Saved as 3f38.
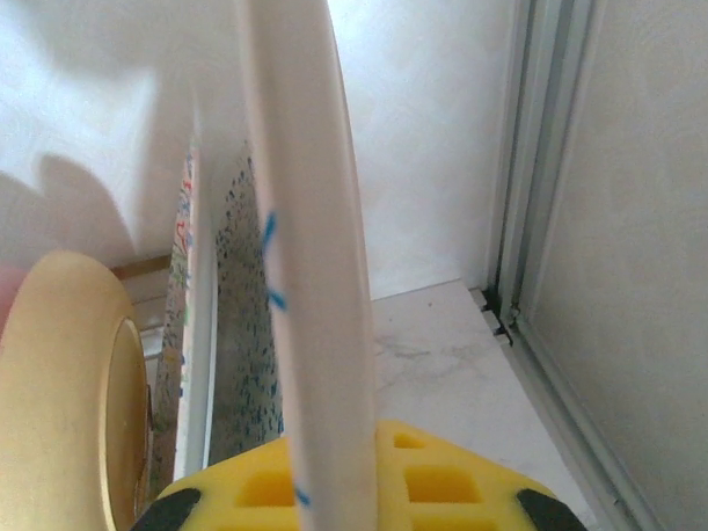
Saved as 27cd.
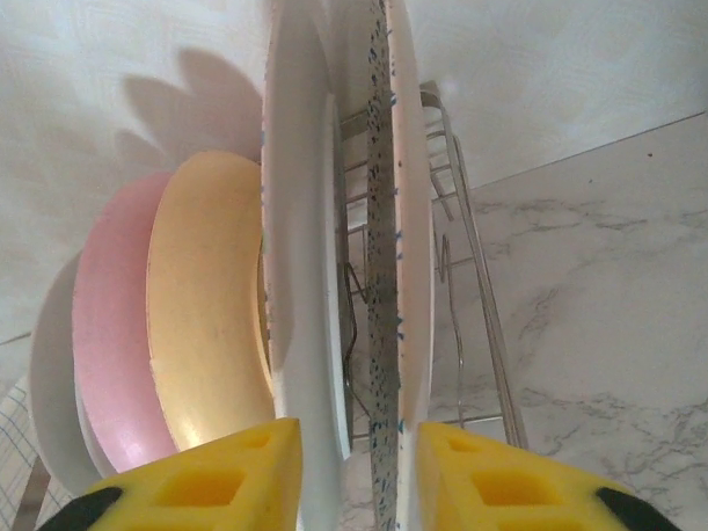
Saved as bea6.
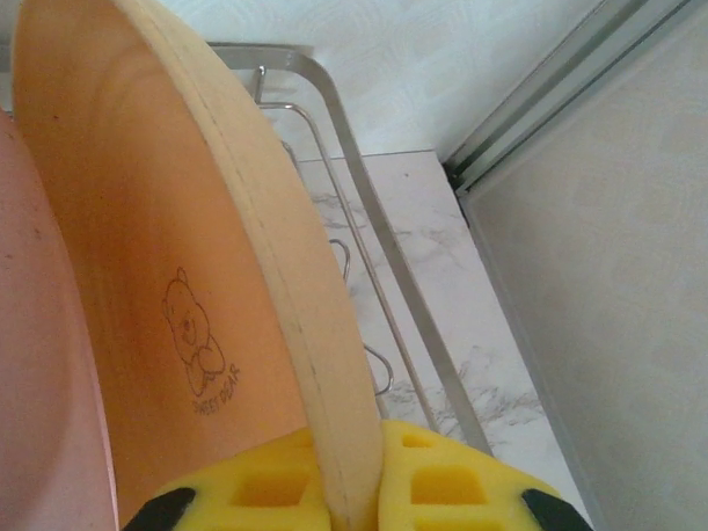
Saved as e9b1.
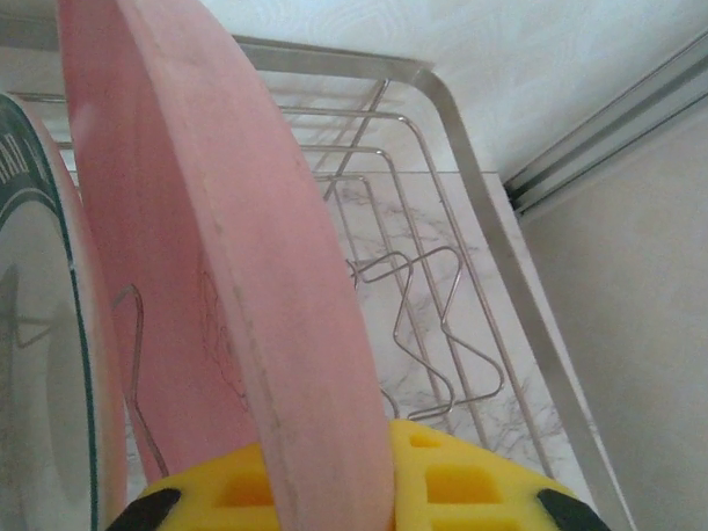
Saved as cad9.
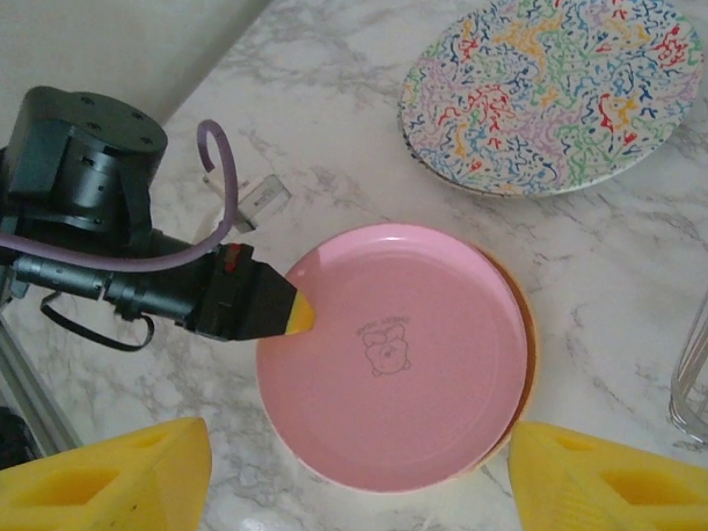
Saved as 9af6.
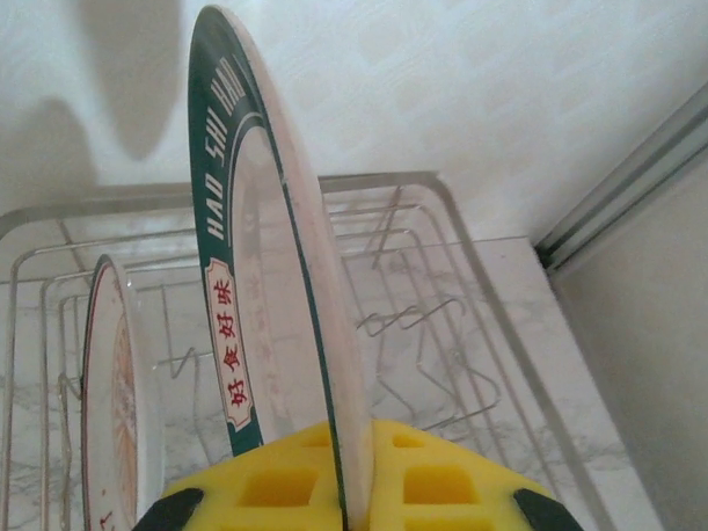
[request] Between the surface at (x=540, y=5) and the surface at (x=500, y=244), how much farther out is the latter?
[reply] 247mm
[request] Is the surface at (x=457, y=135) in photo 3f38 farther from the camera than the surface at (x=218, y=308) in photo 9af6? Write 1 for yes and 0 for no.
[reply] 1
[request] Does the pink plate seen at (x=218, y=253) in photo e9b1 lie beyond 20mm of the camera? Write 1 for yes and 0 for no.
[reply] 1
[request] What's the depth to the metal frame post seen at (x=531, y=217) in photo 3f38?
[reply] 370mm
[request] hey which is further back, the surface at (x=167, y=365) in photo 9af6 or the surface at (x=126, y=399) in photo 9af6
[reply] The surface at (x=167, y=365) in photo 9af6
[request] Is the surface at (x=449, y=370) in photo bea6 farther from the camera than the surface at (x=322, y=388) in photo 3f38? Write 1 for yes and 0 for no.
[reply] 1
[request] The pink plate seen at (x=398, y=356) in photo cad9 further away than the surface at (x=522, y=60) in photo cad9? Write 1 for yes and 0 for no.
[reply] 0
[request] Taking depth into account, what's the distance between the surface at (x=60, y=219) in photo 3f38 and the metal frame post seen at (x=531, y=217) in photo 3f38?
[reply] 352mm
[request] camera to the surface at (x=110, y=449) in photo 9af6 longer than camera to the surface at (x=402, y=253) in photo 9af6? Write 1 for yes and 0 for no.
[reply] 0
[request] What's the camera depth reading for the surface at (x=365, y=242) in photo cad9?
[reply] 382mm
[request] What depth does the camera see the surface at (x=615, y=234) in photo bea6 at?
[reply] 340mm
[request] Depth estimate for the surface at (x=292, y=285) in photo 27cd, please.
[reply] 112mm
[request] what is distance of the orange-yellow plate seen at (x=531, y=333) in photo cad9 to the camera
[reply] 316mm
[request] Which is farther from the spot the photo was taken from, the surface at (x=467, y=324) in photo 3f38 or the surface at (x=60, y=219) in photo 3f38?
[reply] The surface at (x=467, y=324) in photo 3f38
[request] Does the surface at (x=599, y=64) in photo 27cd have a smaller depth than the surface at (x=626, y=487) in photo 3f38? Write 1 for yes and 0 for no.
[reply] 1
